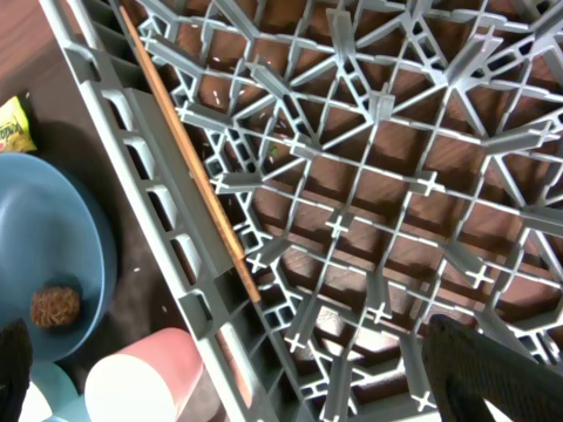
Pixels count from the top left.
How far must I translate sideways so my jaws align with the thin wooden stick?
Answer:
0.004 m to the left or so.
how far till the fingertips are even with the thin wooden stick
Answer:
Roughly 0.198 m ahead of the tips.
